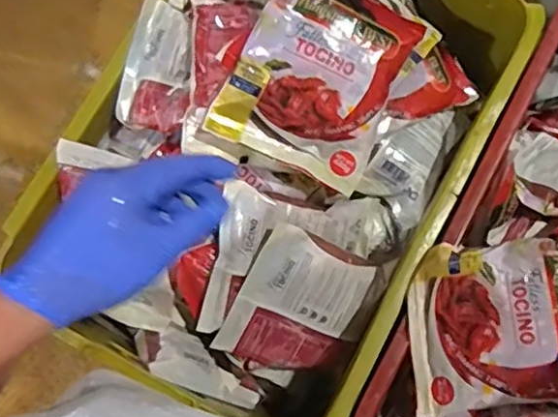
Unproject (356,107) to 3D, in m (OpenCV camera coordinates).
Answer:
(0.068, -0.087, 0.552)

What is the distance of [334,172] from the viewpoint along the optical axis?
0.58 metres

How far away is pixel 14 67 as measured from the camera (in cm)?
148.5

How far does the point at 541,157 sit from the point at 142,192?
0.42 meters

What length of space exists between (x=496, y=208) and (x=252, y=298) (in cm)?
24.4

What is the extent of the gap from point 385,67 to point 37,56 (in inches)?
45.17

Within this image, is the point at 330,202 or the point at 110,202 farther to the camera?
the point at 330,202

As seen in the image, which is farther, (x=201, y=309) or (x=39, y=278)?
(x=201, y=309)

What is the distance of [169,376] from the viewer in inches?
23.18

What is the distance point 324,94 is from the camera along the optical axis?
546 millimetres

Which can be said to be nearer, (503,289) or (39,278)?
(39,278)

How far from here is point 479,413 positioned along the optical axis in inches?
20.10

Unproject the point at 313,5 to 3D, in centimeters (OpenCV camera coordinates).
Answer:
(2.9, -17.1, 54.1)

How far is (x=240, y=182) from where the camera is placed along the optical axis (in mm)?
595

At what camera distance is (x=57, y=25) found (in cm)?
147.1

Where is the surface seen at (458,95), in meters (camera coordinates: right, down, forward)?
(0.179, -0.113, 0.630)

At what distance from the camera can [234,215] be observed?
0.60 m

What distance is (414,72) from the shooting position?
599 millimetres

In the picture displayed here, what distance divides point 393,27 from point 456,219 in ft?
0.58

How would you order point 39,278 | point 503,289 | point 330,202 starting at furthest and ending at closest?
point 330,202, point 503,289, point 39,278

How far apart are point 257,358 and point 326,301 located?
0.09 metres

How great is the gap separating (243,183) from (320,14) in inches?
6.49

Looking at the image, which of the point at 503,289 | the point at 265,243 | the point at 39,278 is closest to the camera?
the point at 39,278
